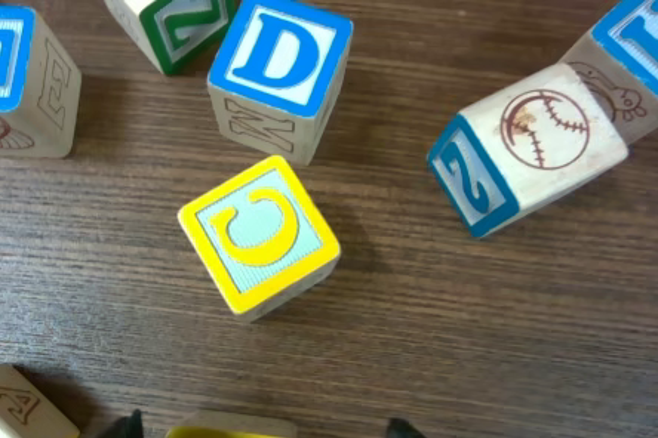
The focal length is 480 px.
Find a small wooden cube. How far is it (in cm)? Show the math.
Location: (255, 227)
Opposite edges: (208, 269), (314, 207)
Apparent span = √((314 − 208)² + (269 − 207)²) = 123 px
Actual span ≈ 2.9 cm
Depth = focal length × actual span / apparent span = 480 × 2.9 / 123 = 11.3 cm
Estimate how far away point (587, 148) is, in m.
0.113
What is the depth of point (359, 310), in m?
0.139
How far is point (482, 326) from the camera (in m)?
0.137
